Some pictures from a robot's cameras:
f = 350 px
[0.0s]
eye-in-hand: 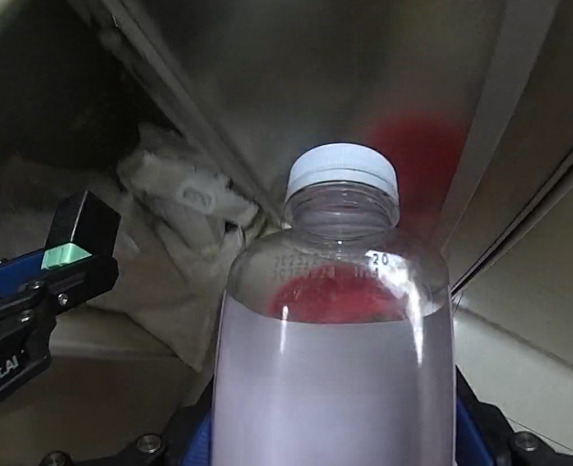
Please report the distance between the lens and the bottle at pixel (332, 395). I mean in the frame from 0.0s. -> Roughly 72 mm
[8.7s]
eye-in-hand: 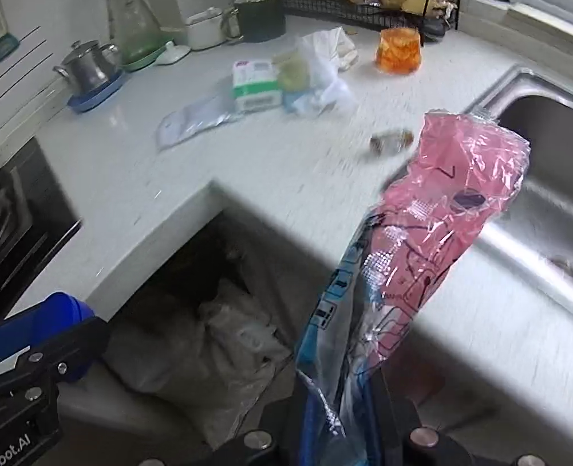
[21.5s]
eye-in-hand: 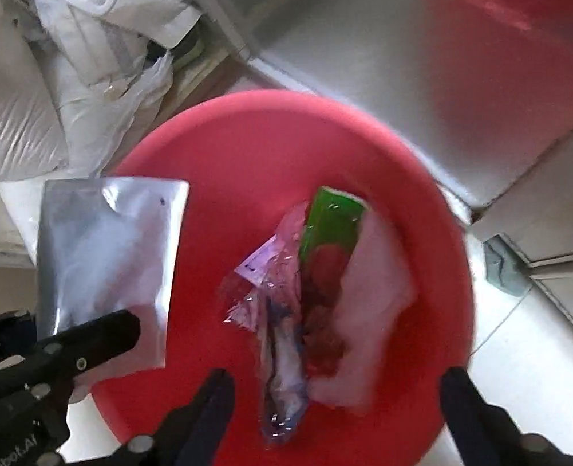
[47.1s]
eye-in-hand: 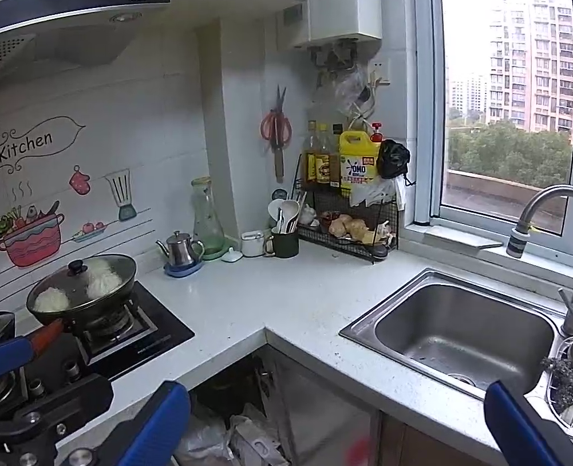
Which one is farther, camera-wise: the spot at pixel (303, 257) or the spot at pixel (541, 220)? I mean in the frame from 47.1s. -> The spot at pixel (303, 257)
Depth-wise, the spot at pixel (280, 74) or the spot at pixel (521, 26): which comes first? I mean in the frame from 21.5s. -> The spot at pixel (521, 26)
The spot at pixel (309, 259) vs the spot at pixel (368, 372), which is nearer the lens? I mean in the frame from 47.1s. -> The spot at pixel (368, 372)
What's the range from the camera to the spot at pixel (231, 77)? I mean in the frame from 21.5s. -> Roughly 398 mm
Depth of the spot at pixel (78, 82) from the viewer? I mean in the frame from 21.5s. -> Roughly 303 mm
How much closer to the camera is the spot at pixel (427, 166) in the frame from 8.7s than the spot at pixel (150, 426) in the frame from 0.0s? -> 467 mm
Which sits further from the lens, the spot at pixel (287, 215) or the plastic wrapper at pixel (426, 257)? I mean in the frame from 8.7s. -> The spot at pixel (287, 215)
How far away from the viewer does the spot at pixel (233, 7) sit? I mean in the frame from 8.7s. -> Roughly 532 mm
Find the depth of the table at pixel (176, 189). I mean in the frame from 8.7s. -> Roughly 378 mm
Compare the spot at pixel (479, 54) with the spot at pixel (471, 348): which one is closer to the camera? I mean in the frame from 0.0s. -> The spot at pixel (479, 54)
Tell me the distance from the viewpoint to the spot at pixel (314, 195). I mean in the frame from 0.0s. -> Roughly 105 mm
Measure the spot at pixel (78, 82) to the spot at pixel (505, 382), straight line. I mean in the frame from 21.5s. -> Roughly 567 mm
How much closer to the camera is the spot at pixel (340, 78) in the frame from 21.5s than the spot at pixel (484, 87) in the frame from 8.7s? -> 122 mm
